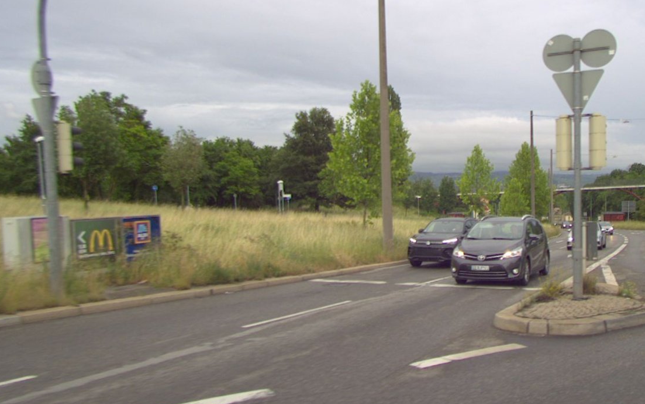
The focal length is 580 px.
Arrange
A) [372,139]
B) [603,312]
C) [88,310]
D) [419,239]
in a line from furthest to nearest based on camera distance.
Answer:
[372,139] → [419,239] → [88,310] → [603,312]

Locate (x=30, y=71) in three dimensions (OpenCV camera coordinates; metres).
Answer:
(-5.07, -2.20, 11.12)

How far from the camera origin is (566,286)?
9874mm

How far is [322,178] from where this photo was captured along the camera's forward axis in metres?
69.4

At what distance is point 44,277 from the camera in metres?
10.4

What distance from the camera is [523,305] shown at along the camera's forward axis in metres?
8.41

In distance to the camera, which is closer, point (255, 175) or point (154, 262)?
point (154, 262)

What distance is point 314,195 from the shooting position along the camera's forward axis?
79.9 meters

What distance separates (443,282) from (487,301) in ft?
10.6

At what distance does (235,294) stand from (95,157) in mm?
26113

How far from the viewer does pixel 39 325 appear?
9.17 m

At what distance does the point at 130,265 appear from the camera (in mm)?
14197

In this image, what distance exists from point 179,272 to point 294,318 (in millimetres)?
4467

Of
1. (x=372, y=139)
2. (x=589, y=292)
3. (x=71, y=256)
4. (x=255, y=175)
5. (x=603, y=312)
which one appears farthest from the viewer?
(x=255, y=175)

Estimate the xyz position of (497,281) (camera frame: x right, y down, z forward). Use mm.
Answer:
(4131, 1807, 13195)

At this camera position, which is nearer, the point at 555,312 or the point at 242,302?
the point at 555,312

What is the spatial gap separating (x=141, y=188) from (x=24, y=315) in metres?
60.7

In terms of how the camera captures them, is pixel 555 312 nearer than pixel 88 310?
Yes

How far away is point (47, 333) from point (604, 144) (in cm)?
870

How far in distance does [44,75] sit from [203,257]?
187 inches

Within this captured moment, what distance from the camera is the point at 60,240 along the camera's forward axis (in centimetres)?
1094

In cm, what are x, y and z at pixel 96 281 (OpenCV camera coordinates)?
(-462, 160, 1276)

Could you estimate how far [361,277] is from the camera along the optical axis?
14.9 metres
